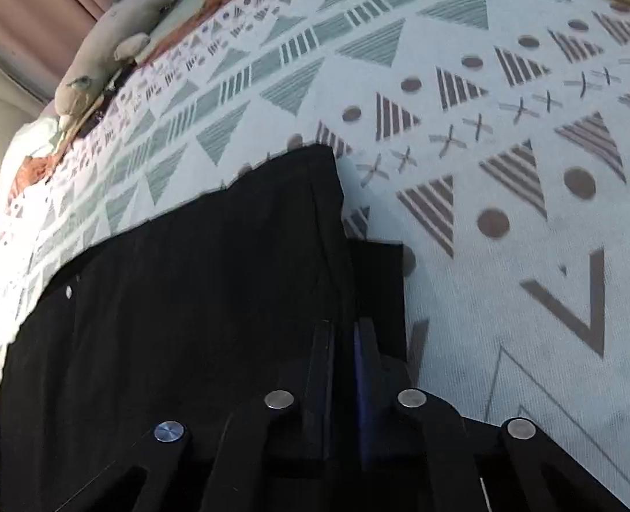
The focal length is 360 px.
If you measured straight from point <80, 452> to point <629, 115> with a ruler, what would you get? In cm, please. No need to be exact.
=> 39 centimetres
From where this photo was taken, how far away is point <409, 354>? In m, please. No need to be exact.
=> 0.14 metres
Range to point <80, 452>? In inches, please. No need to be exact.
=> 7 inches
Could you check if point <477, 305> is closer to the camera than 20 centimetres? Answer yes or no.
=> yes
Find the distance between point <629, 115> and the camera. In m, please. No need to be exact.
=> 0.11 metres
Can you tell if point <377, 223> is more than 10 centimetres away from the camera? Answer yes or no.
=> yes
